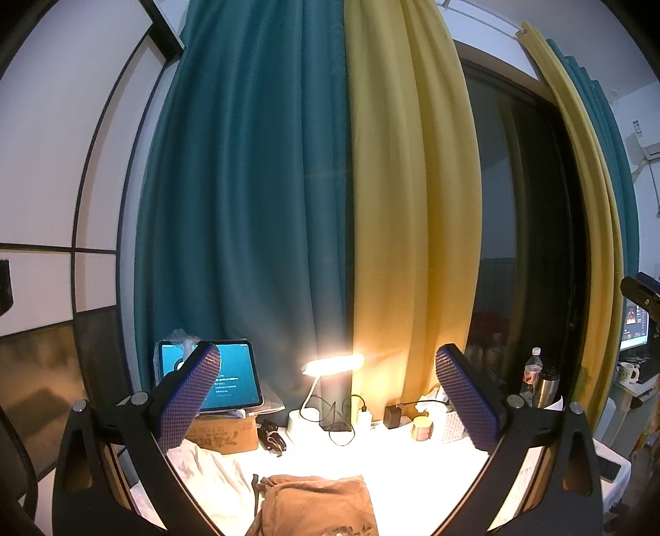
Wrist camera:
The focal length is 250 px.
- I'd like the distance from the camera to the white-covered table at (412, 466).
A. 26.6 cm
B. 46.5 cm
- B.
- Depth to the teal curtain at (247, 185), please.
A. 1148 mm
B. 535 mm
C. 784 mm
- B.
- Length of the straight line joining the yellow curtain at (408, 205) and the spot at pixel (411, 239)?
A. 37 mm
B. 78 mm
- B.
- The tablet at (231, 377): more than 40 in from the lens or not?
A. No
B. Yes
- A.
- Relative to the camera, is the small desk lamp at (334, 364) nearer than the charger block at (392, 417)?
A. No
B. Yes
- B.
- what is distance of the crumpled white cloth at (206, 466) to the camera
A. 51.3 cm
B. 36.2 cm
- B.
